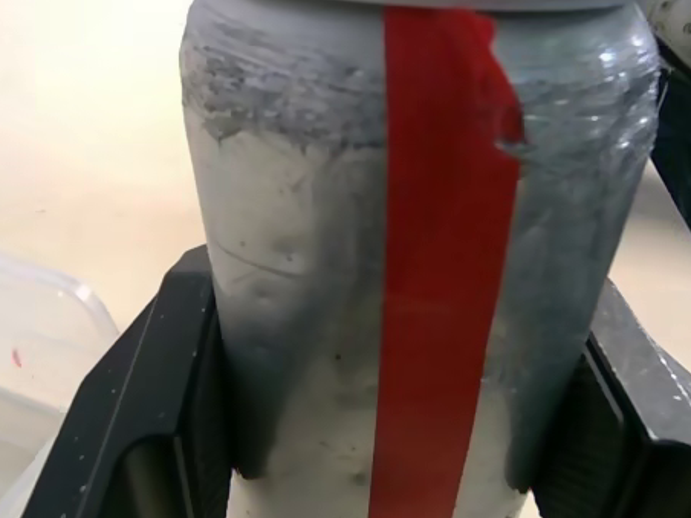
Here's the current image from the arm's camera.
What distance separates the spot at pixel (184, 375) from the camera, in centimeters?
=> about 6.3 cm
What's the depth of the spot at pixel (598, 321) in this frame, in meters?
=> about 0.069 m
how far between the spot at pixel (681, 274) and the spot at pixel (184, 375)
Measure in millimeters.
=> about 253 mm
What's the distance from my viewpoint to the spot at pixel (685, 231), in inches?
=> about 11.1 in
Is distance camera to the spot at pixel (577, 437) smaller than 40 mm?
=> no
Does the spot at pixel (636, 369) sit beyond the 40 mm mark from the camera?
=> yes
